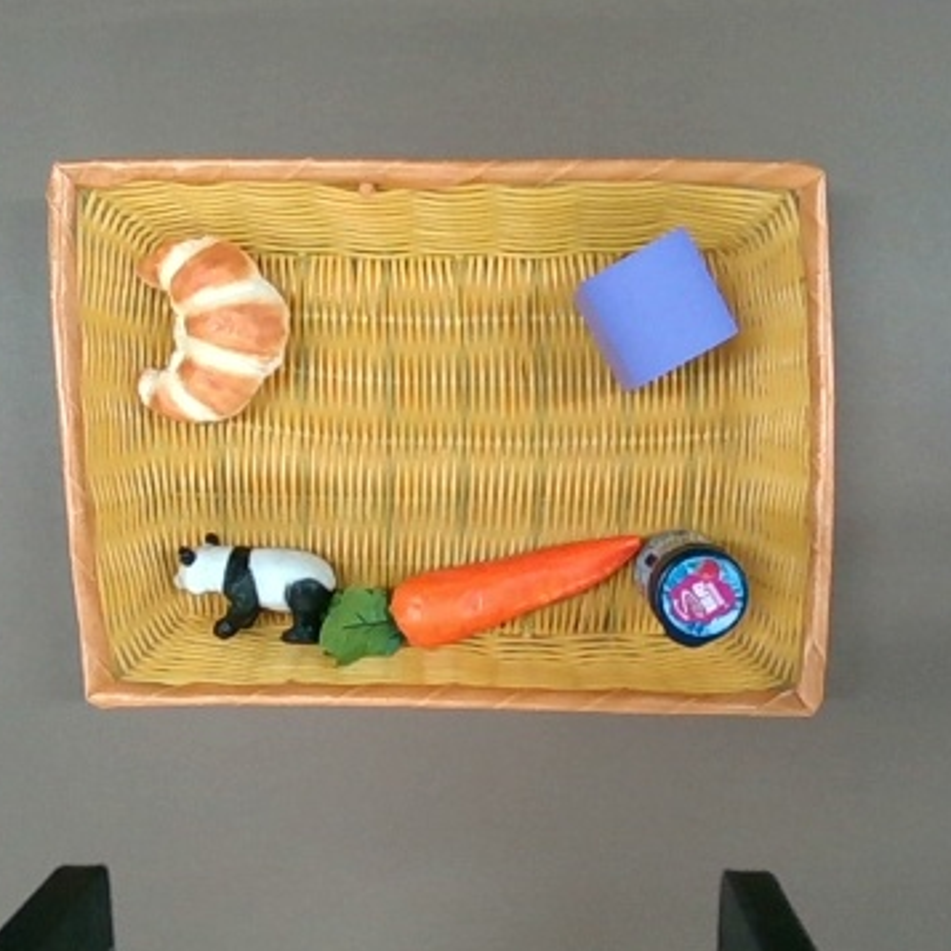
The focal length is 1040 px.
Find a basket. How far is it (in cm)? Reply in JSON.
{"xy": [446, 422], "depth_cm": 58.9}
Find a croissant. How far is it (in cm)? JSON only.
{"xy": [233, 315], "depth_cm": 53.7}
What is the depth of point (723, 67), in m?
0.568
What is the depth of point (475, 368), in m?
0.586
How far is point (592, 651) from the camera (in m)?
0.585
